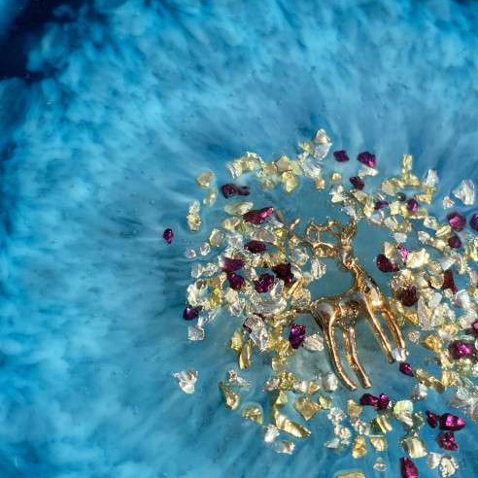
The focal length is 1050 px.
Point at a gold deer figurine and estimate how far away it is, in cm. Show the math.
Position in the image: (352, 303)
Edge pixels: (326, 221), (369, 385)
Size in the image = sqrt((369 - 326)^2 + (385 - 221)^2) = 170 px
Real size: about 2.8 cm
Distance from the camera = focal length * real size / size in the image = 1050 * 2.8 / 170 = 17.3 cm
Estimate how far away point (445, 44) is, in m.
0.197
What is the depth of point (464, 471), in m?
0.168
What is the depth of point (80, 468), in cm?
16.4
